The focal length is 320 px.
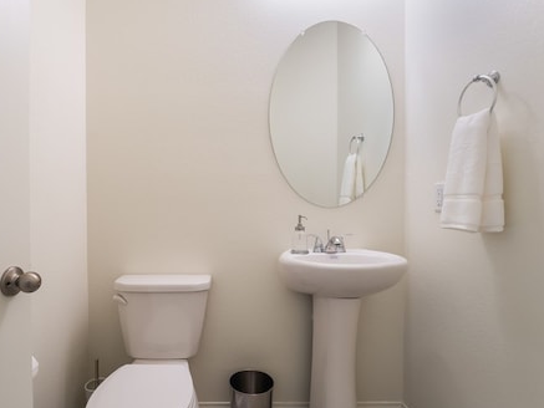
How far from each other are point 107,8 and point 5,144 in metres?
1.16

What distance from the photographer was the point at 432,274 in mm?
1416

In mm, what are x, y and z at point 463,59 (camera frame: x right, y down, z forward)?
(666, -518, 1230)

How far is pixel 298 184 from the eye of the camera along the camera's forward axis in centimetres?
152

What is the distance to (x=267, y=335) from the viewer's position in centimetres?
152

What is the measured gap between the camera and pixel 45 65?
104 cm

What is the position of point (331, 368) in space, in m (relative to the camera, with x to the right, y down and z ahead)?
(0.23, 0.66, 1.33)

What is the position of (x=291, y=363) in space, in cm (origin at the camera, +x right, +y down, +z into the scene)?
(8, 76, 154)

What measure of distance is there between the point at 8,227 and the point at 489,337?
4.56ft

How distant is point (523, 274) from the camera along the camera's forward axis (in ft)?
3.32

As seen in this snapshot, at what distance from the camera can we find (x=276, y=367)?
60.3 inches

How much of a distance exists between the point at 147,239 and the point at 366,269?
95 cm

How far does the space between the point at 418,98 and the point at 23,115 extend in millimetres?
1505

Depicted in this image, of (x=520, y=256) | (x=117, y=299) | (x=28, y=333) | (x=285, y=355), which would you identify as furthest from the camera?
(x=285, y=355)

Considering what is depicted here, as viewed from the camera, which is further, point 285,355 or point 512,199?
point 285,355

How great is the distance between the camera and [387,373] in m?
1.63

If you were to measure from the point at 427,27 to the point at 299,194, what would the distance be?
877 mm

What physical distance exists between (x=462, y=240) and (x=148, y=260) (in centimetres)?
127

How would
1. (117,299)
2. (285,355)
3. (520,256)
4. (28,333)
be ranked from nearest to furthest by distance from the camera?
(28,333) → (520,256) → (117,299) → (285,355)

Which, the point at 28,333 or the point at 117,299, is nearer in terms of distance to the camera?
the point at 28,333

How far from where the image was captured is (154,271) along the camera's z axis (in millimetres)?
1431

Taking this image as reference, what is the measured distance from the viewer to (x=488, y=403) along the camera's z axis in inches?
44.5
